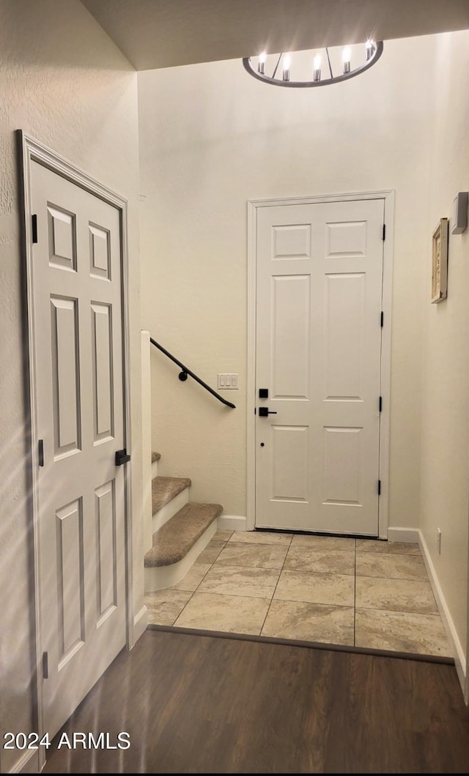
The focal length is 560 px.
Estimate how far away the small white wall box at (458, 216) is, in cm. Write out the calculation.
Opposite edges: (462, 192), (458, 234)
True span ≈ 17.8 cm
Span in pixels = √((462 − 458)² + (234 − 192)²) = 42 px
Distance = focal length × true span ÷ span in pixels = 560 × 17.8 ÷ 42 = 237.3 cm
